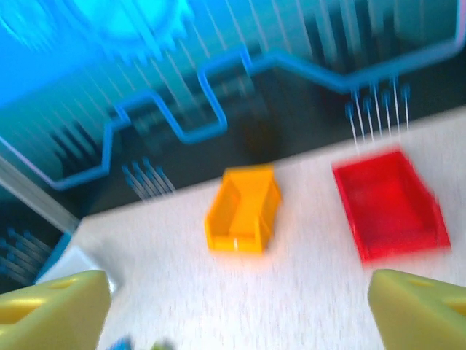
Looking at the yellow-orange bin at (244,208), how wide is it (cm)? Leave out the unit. 13.9
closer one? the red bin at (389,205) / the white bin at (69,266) red bin
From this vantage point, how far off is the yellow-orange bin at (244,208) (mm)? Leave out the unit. 652
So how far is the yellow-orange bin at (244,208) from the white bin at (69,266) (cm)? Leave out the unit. 46.2
